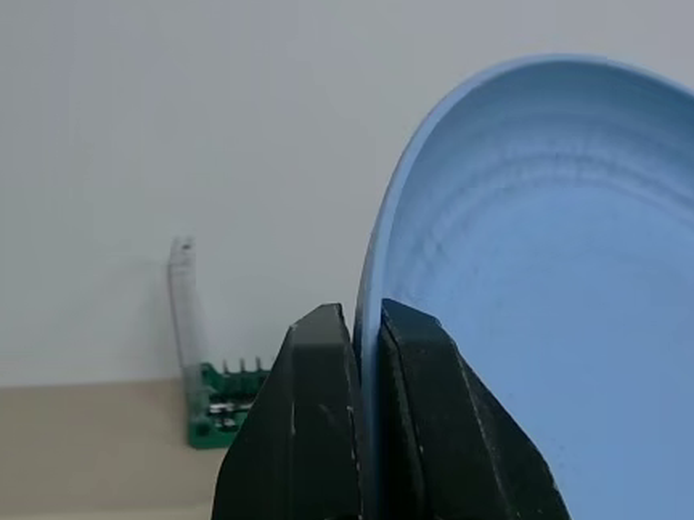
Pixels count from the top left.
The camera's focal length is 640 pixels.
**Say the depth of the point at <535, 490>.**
2.5 inches

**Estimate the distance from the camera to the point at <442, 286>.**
5.2 inches

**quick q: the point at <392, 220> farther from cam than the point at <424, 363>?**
yes

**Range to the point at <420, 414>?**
2.7 inches

